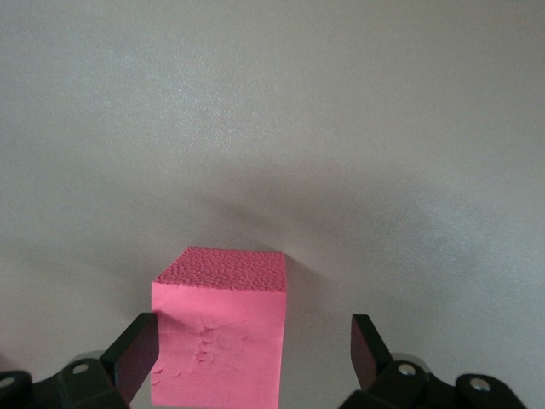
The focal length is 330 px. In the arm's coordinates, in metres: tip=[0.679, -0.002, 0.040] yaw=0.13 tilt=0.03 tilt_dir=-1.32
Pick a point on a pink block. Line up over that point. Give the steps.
Pink block: at (218, 300)
Going straight down, the gripper lands at: (254, 332)
Gap right in the image ≈ -0.014 m
Gap up in the image ≈ 0.024 m
Image right, in the arm's axes = (cos(yaw), sin(yaw)) = (cos(0.13), sin(0.13)) = (0.992, 0.130)
Image up, in the arm's axes = (-sin(yaw), cos(yaw)) = (-0.130, 0.992)
Move = gap right · image right + gap up · image up = -0.014 · (0.992, 0.130) + 0.024 · (-0.130, 0.992) = (-0.017, 0.022) m
Goal = tip + move = (0.679, -0.002) + (-0.017, 0.022) = (0.662, 0.020) m
Distance to move = √((-0.017)² + 0.022²) = 0.028 m
Lined up to begin with (within 0.02 m)? 0.028 ≥ 0.02, so no
